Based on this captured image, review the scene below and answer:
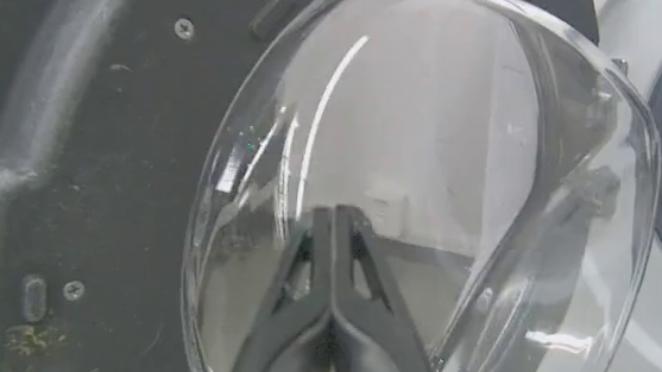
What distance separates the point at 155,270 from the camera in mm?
220

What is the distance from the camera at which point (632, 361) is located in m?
0.551

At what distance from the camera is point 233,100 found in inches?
8.97

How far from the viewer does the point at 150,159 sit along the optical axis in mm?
211

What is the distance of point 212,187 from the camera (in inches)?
8.84

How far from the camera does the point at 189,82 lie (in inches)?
8.36

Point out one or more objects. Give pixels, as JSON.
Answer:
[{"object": "glass bowl", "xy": [415, 226]}]

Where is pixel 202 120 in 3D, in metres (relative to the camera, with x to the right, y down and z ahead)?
(-0.049, -0.025, 0.222)

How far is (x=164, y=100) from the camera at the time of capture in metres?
0.207

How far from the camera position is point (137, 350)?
216 millimetres
